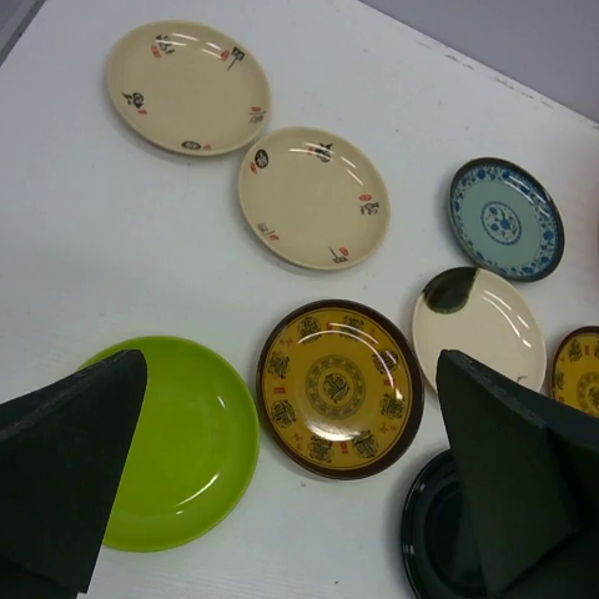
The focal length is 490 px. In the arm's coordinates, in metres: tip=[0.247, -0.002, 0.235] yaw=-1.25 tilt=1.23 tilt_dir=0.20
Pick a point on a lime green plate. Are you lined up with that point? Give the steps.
Lime green plate: pixel (194, 454)
Where the gripper would land, going straight down: (204, 427)
Offset right in the picture ≈ -0.008 m
Offset up in the picture ≈ -0.020 m
Picture right, in the arm's axes = (cos(yaw), sin(yaw)) = (cos(-1.25), sin(-1.25)) = (0.315, -0.949)
Picture up, in the arm's axes = (-sin(yaw), cos(yaw)) = (0.949, 0.315)
Move = offset right * picture right + offset up * picture up = -0.008 * (0.315, -0.949) + (-0.020) * (0.949, 0.315) = (-0.022, 0.001) m
New position = tip + move = (0.247, -0.002) + (-0.022, 0.001) = (0.225, -0.001) m
Distance to move = sqrt((-0.022)^2 + 0.001^2) = 0.022 m
Lined up (within 0.02 m)? 0.022 >= 0.02, so no
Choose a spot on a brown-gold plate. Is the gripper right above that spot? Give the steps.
Brown-gold plate: pixel (337, 374)
Where the gripper would land, going straight down: (204, 427)
Offset right in the picture ≈ 0.109 m
Offset up in the picture ≈ 0.047 m
Picture right, in the arm's axes = (cos(yaw), sin(yaw)) = (cos(-1.25), sin(-1.25)) = (0.315, -0.949)
Picture up, in the arm's axes = (-sin(yaw), cos(yaw)) = (0.949, 0.315)
Move = offset right * picture right + offset up * picture up = 0.109 * (0.315, -0.949) + 0.047 * (0.949, 0.315) = (0.079, -0.089) m
New position = tip + move = (0.247, -0.002) + (0.079, -0.089) = (0.326, -0.091) m
Distance to move = sqrt(0.079^2 + (-0.089)^2) = 0.119 m
Lined up (within 0.02 m)? 0.119 >= 0.02, so no
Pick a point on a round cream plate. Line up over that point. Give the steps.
Round cream plate: pixel (187, 86)
Where the gripper would land, going straight down: (204, 427)
Offset right in the picture ≈ -0.037 m
Offset up in the picture ≈ 0.314 m
Picture right, in the arm's axes = (cos(yaw), sin(yaw)) = (cos(-1.25), sin(-1.25)) = (0.315, -0.949)
Picture up, in the arm's axes = (-sin(yaw), cos(yaw)) = (0.949, 0.315)
Move = offset right * picture right + offset up * picture up = -0.037 * (0.315, -0.949) + 0.314 * (0.949, 0.315) = (0.286, 0.134) m
New position = tip + move = (0.247, -0.002) + (0.286, 0.134) = (0.533, 0.132) m
Distance to move = sqrt(0.286^2 + 0.134^2) = 0.316 m
Lined up before the move (within 0.02 m)? 0.316 >= 0.02, so no
